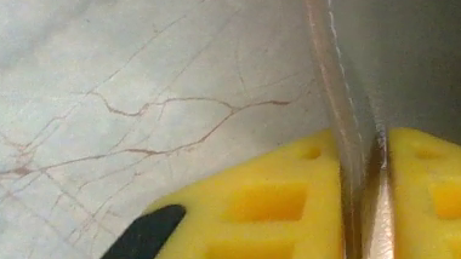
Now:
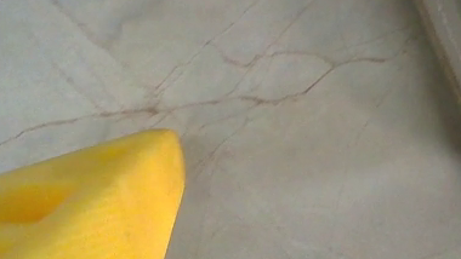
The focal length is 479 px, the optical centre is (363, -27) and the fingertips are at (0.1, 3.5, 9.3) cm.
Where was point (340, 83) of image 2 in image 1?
[241, 128]
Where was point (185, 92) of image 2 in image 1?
[61, 148]
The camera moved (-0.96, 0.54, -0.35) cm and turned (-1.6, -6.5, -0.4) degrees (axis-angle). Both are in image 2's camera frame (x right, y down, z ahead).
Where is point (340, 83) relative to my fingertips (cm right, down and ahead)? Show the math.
In image 1: (241, 128)
Lens distortion: small
With the camera's turn undone = (241, 128) rotated by (1.6, 6.5, 0.4) degrees = (297, 109)
Disparity in x = 297 − 340 = -43 px
Pixels from centre = 297 − 363 = -66 px
Depth = (focal length × move right − pixels from centre × move ahead) ÷ disparity = (479 × (-0.96) − (-66) × (-0.35)) ÷ (-43) = (-459.84 − 23.1) ÷ (-43) = -482.94 ÷ (-43) = 11.2 cm
Right of the camera = (x − centre x) × depth ÷ focal length = (340 − 363) × 11.2 ÷ 479 = -0.5 cm
Down from the camera = (y − centre y) × depth ÷ focal length = (83 − (-27)) × 11.2 ÷ 479 = 2.6 cm
From the fingertips = (right, down, depth) − fingertips = (-0.5, 2.6, 11.2) − (0.1, 3.5, 9.3) = (-0.6, -0.9, 1.9) cm
Would the fingertips close on that exact spot? no
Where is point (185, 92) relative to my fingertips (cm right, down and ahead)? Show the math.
In image 1: (61, 148)
Lens distortion: small
With the camera's turn undone = (61, 148) rotated by (1.6, 6.5, 0.4) degrees = (133, 121)
Disparity in x = 133 − 185 = -52 px
Pixels from centre = 133 − 363 = -230 px
Depth = (focal length × move right − pixels from centre × move ahead) ÷ disparity = (479 × (-0.96) − (-230) × (-0.35)) ÷ (-52) = (-459.84 − 80.5) ÷ (-52) = -540.34 ÷ (-52) = 10.4 cm
Right of the camera = (x − centre x) × depth ÷ focal length = (185 − 363) × 10.4 ÷ 479 = -3.9 cm
Down from the camera = (y − centre y) × depth ÷ focal length = (92 − (-27)) × 10.4 ÷ 479 = 2.6 cm
From the fingertips = (right, down, depth) − fingertips = (-3.9, 2.6, 10.4) − (0.1, 3.5, 9.3) = (-4.0, -0.9, 1.1) cm
Would the fingertips close on that exact spot? maybe
